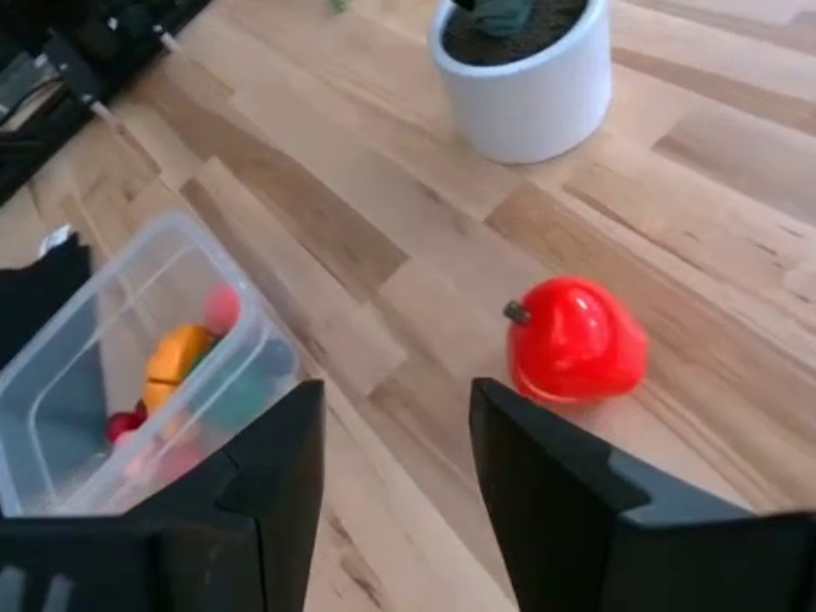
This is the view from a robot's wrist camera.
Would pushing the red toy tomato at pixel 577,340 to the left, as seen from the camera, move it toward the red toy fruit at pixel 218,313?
yes
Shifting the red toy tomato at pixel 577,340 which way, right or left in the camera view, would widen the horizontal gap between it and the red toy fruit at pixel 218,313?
right
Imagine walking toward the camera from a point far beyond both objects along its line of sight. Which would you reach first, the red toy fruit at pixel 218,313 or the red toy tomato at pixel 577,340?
the red toy fruit
